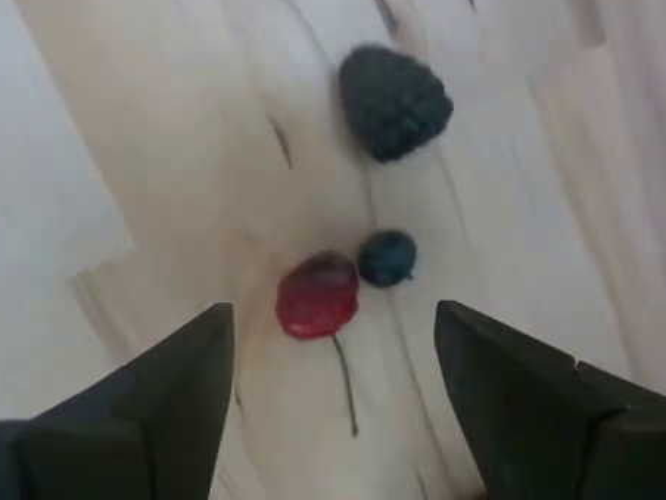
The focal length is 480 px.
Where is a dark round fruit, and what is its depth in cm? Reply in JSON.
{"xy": [395, 101], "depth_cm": 10.6}
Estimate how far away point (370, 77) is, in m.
0.107
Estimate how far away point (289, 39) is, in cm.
11.7
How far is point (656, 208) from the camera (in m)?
0.131
